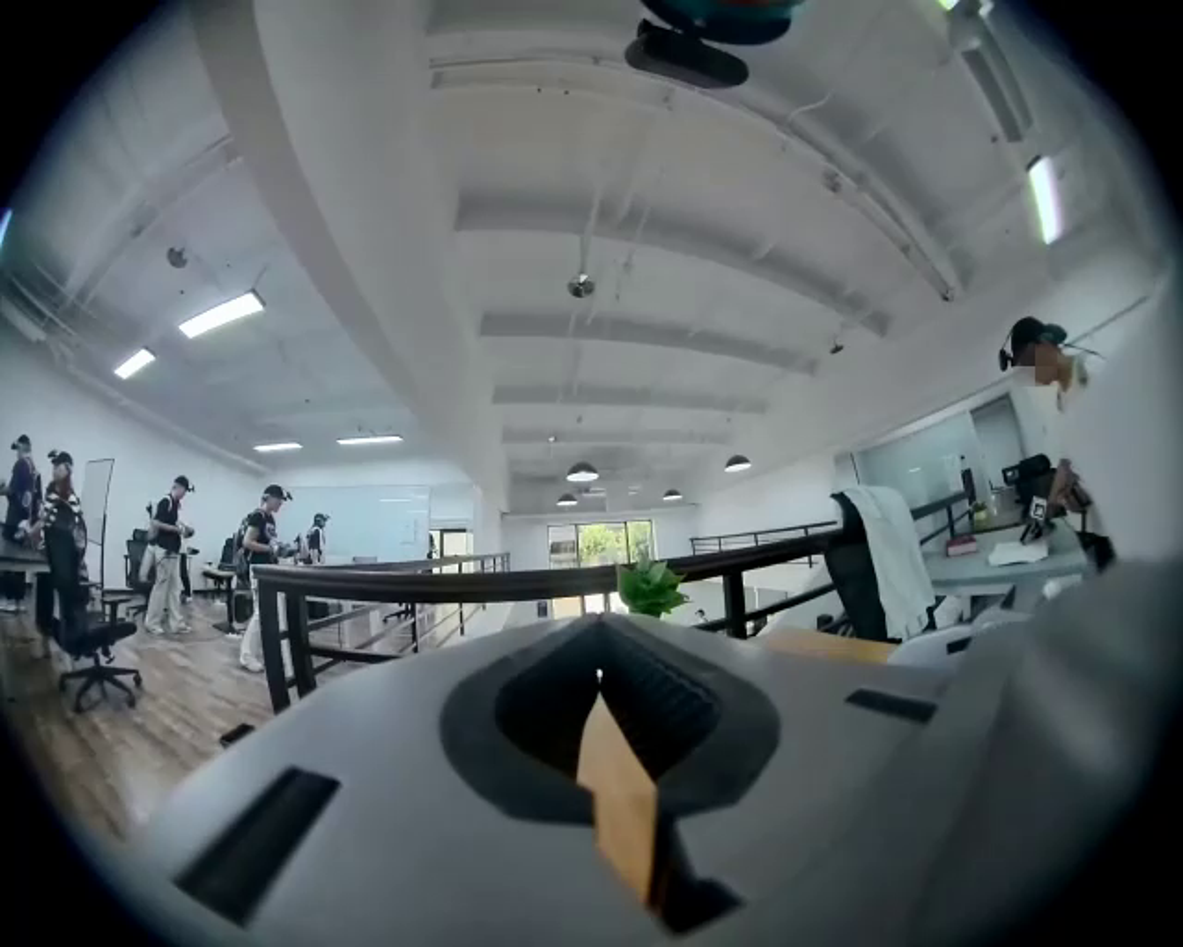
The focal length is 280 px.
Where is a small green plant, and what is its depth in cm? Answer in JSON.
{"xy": [651, 589], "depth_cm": 47.4}
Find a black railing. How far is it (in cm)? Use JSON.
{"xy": [370, 583], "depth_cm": 62.5}
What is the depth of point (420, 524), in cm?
475.4
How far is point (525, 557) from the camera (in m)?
5.560
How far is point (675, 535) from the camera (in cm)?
622.6
